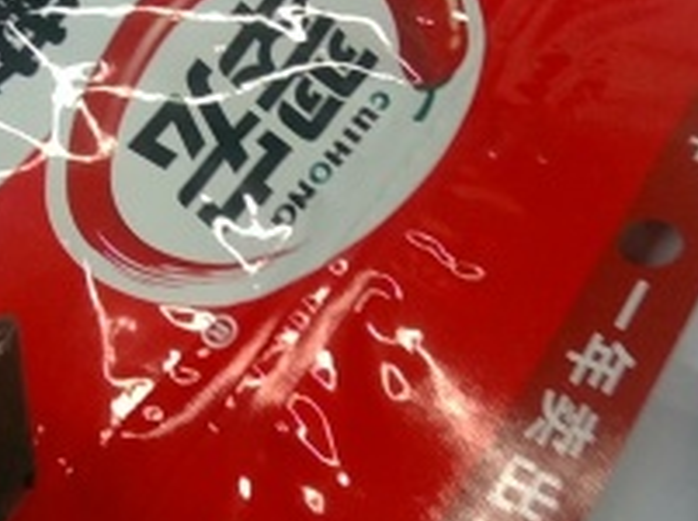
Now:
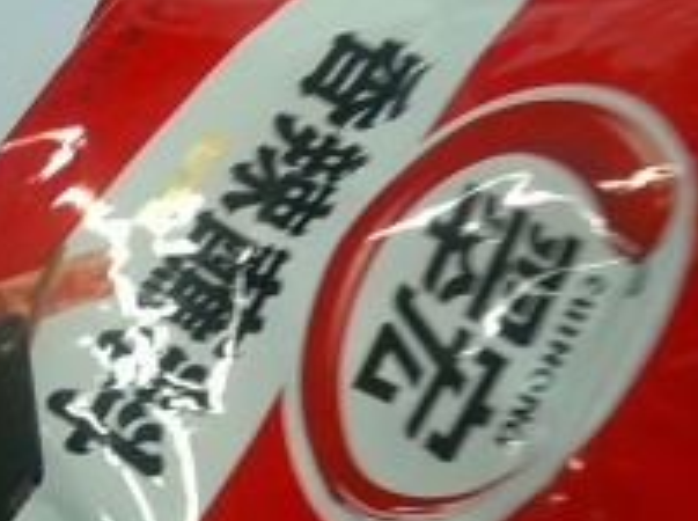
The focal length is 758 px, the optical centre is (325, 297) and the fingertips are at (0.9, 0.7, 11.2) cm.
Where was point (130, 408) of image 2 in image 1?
out of view
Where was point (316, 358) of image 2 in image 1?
[92, 113]
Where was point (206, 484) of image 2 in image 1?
out of view
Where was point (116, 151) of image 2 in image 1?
out of view
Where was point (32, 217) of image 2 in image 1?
out of view
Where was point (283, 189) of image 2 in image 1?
out of view
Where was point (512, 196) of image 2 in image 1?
[320, 3]
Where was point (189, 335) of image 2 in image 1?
out of view
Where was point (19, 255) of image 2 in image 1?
out of view
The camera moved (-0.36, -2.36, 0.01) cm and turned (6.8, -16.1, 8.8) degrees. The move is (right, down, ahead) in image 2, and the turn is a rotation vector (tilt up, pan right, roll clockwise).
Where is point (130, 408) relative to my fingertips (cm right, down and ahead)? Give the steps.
Same point in image 1: out of view, so can't triangulate
Estimated depth ≈ 14.5 cm
Right of the camera = (x − centre x) × depth / focal length = (130 − 325) × 14.5 / 758 = -3.7 cm
Down from the camera = (y − centre y) × depth / focal length = (408 − 297) × 14.5 / 758 = 2.1 cm
Offset = (right, down, depth) − fingertips = (-3.7, 2.1, 14.5) − (0.9, 0.7, 11.2) = (-4.6, 1.4, 3.3) cm
Between the fingers? no
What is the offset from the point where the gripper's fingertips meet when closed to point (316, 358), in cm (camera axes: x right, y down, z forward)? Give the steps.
Same point in image 1: (92, 113)
Lens distortion: small
Corrected for the turn = (92, 113) rotated by (-6.8, 16.1, -8.8) degrees = (297, 232)
Disparity in y = 232 − 358 = -126 px
Pixels from centre = 232 − 297 = -65 px
Depth = (focal length × move down − pixels from centre × move ahead) / disparity = (758 × (-2.36) − (-65) × 0.01) / (-126) = (-1788.88 − (-0.65)) / (-126) = -1788.23 / (-126) = 14.2 cm
Right of the camera = (x − centre x) × depth / focal length = (316 − 325) × 14.2 / 758 = -0.2 cm
Down from the camera = (y − centre y) × depth / focal length = (358 − 297) × 14.2 / 758 = 1.1 cm
Offset = (right, down, depth) − fingertips = (-0.2, 1.1, 14.2) − (0.9, 0.7, 11.2) = (-1.1, 0.4, 3.0) cm
Between the fingers? no
